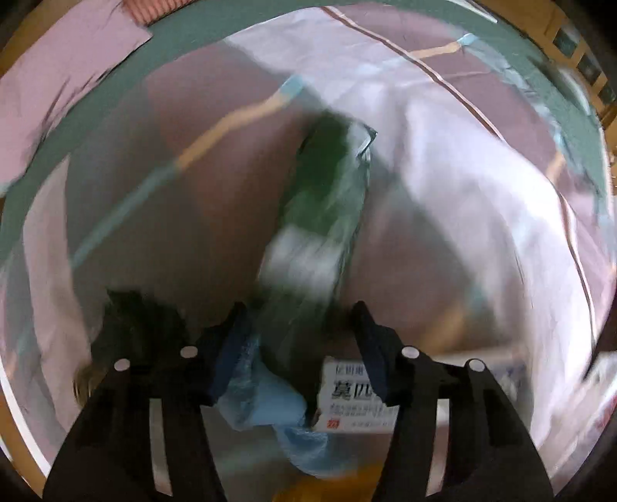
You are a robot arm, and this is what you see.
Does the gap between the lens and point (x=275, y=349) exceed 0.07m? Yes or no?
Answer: Yes.
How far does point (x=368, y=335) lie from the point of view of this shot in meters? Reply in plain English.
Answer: 0.092m, roughly.
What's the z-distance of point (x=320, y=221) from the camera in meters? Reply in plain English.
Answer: I'd say 0.112m.
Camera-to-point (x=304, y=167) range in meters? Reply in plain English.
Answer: 0.125m.
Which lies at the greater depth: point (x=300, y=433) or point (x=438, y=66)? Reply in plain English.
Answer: Point (x=438, y=66) sits farther back.
